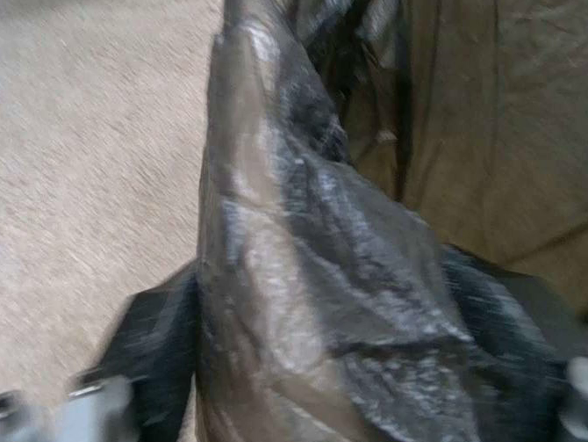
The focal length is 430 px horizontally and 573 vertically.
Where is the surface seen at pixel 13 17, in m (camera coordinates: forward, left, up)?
(0.413, 0.268, 0.146)

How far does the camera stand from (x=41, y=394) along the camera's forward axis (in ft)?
0.913

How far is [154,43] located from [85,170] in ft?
0.427

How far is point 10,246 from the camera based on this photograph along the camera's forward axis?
317 mm

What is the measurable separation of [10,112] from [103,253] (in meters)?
0.135

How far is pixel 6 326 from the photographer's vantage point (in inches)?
11.50

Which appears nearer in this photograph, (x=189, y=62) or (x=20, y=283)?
(x=20, y=283)

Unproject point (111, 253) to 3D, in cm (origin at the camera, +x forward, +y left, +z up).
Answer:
(32.9, 14.1, -1.9)

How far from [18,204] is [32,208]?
11mm

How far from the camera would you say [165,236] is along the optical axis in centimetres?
34.3

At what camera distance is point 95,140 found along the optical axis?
1.215 ft

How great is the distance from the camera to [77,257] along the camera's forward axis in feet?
1.059

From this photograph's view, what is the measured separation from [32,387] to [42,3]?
0.293m

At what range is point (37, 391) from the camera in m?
0.278

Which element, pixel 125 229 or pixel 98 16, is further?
pixel 98 16

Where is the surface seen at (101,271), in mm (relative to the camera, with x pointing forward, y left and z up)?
(321, 145, -29)

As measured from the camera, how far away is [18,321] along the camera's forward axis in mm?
295

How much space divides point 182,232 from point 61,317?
99mm

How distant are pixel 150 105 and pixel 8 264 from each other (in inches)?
6.10

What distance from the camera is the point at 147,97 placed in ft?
1.315
